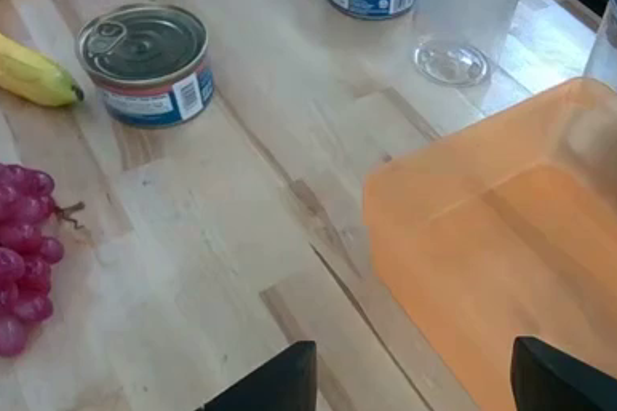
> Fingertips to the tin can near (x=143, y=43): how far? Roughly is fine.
35 cm
